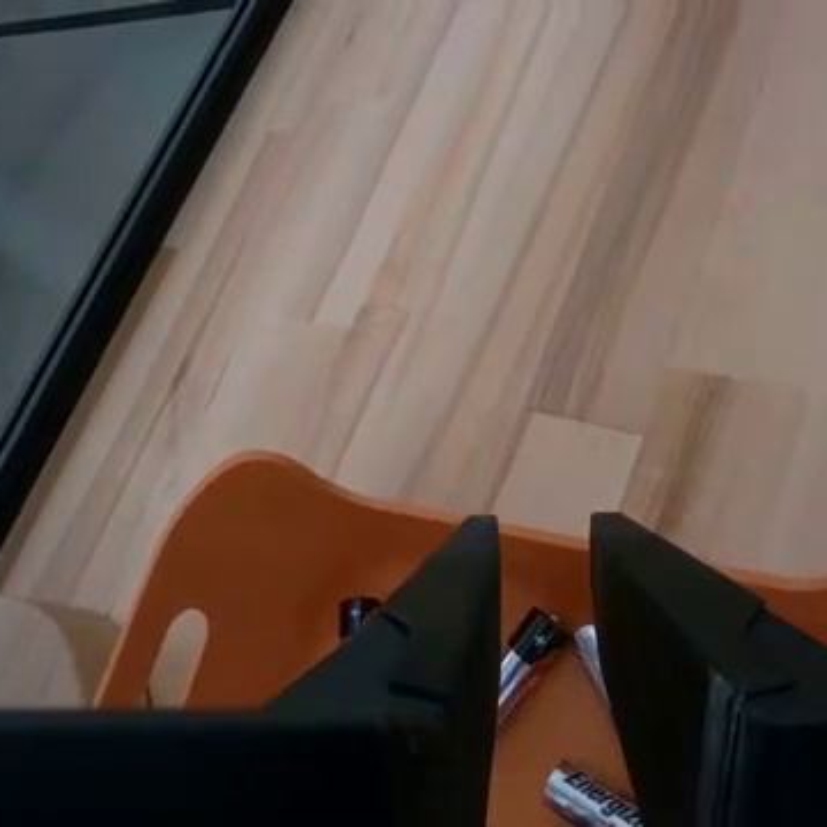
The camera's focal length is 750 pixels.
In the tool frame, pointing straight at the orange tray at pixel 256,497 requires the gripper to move down.
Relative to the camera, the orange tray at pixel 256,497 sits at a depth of 22 cm.
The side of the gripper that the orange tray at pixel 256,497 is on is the left.
